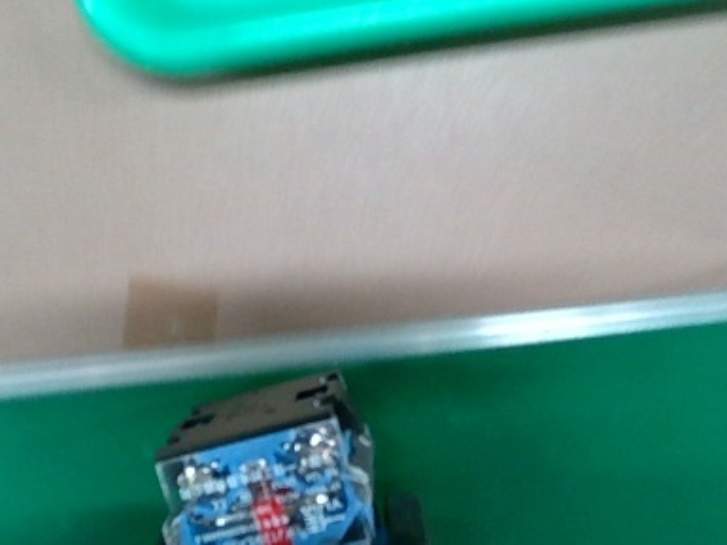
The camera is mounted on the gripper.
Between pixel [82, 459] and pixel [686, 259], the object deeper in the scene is pixel [686, 259].
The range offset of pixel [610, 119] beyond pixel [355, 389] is 6.4 centimeters.
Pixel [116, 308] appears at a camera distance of 23.5 centimeters.
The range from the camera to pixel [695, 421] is 16.5 centimeters.
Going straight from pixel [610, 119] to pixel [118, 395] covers 16.5 centimeters.
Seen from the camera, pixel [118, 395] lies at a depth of 16.3 centimeters.
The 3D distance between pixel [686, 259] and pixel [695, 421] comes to 8.2 centimeters.
